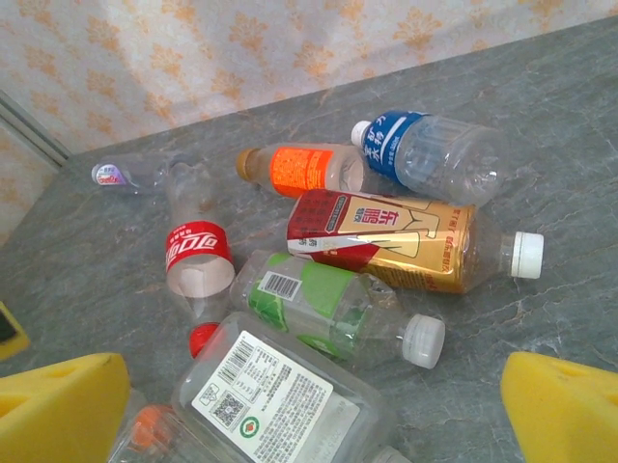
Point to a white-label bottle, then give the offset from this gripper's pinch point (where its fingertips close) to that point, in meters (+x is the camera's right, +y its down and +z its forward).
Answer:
[266, 391], offset (-0.031, 0.071, 0.150)

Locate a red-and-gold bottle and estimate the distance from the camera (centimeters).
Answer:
(406, 241), 26.0 centimeters

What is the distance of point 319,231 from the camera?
11.46 inches

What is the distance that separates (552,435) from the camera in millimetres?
75

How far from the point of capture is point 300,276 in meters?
0.28

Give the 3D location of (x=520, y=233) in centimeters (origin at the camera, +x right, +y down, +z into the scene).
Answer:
(13.8, 0.4, 24.9)

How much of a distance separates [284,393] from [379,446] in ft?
0.21

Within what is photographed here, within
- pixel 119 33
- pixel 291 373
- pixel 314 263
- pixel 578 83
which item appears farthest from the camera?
pixel 119 33

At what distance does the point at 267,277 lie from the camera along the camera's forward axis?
0.29 meters

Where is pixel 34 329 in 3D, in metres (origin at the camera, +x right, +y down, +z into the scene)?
(-0.338, 0.123, 0.454)

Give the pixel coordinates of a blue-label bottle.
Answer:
(430, 155)

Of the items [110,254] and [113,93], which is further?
[113,93]

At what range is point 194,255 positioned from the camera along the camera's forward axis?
336mm

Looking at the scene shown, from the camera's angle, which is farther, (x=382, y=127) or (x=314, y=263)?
(x=382, y=127)

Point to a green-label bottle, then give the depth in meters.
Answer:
(319, 309), 0.258 meters

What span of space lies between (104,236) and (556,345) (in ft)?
1.73

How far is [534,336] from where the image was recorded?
251mm

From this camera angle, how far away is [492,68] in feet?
1.41

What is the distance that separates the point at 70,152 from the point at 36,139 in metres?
0.06

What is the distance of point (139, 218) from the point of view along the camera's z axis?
0.51 meters

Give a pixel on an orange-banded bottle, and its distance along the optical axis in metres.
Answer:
(304,170), 0.352 metres

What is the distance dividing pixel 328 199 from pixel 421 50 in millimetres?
306
